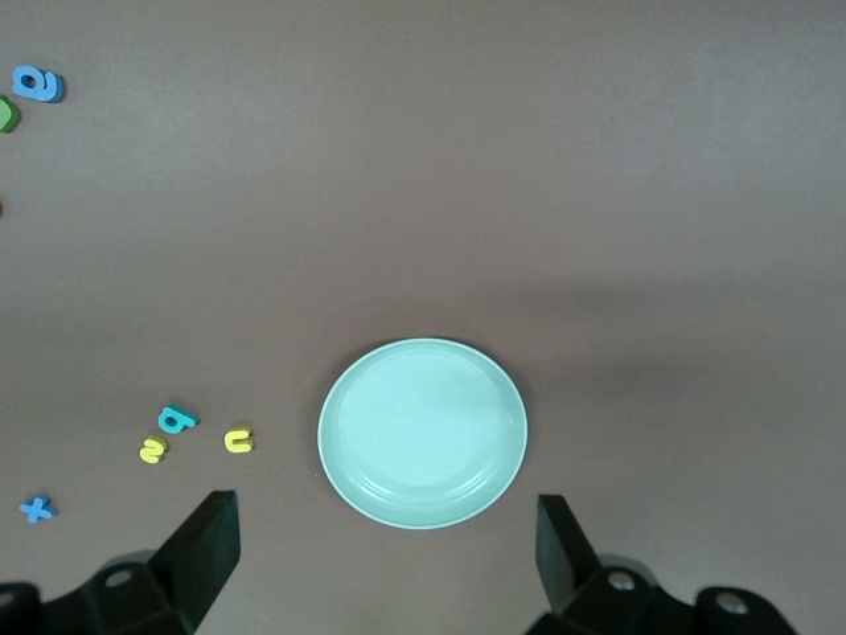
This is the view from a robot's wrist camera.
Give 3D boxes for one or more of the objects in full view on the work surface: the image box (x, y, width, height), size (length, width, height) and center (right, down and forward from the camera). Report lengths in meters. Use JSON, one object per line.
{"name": "turquoise plate", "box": [319, 339, 208, 190], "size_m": [0.194, 0.190, 0.020], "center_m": [0.000, 0.115, 0.498]}

